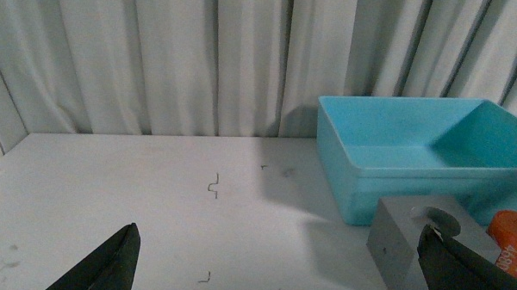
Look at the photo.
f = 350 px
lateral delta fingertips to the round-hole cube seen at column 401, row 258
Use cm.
Right 15.9 cm
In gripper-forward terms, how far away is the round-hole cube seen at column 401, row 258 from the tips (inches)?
7.0 in
